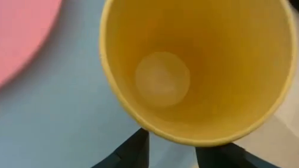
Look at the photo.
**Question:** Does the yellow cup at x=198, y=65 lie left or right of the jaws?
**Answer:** right

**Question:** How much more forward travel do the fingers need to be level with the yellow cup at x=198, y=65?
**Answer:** 0.039 metres

